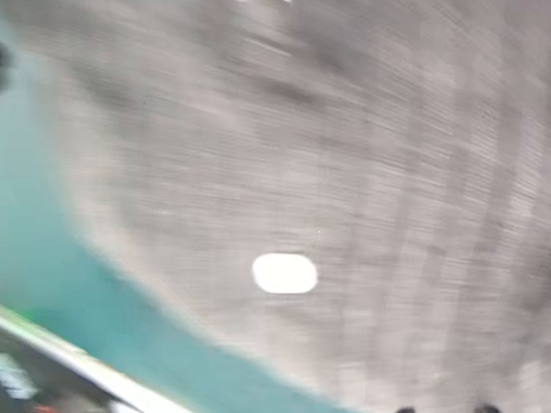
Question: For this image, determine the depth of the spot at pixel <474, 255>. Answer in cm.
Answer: 13.7

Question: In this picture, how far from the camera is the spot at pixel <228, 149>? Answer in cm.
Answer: 17.0

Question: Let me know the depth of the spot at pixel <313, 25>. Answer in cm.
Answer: 12.8

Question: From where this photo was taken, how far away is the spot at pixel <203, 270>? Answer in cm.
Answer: 19.6

